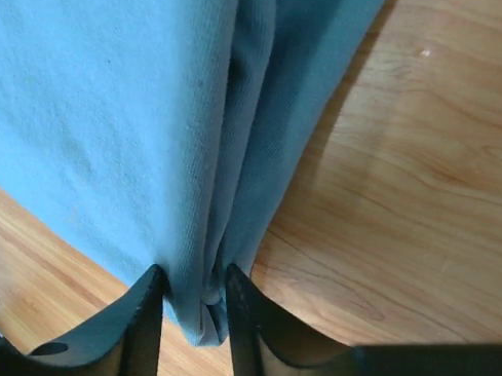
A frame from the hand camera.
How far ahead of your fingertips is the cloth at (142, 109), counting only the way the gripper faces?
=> Close to 24 millimetres.
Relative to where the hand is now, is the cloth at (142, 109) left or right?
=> Easy: left.
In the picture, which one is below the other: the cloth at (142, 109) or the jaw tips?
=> The jaw tips appear below the cloth at (142, 109) in the picture.
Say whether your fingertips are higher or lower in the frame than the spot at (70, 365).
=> The fingertips are higher in the frame.
